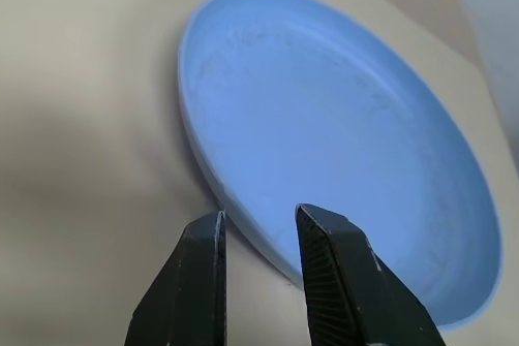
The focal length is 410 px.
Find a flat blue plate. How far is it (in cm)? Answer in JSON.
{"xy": [348, 151], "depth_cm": 22.8}
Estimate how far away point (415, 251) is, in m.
0.213
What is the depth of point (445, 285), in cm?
20.3
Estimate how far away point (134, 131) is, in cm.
17.1
